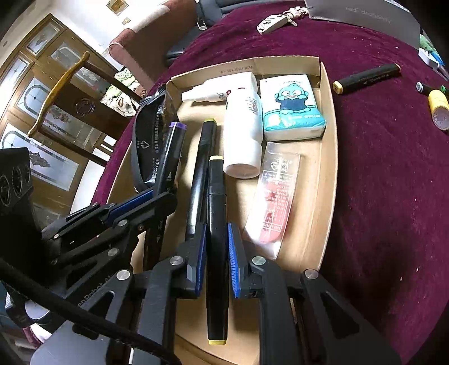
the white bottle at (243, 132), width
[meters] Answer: 0.033
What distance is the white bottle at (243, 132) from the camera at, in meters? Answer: 0.128
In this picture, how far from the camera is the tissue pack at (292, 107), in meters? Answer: 0.126
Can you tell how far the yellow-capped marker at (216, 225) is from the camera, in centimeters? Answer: 11.4
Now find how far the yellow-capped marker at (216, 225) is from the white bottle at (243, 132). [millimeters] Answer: 72
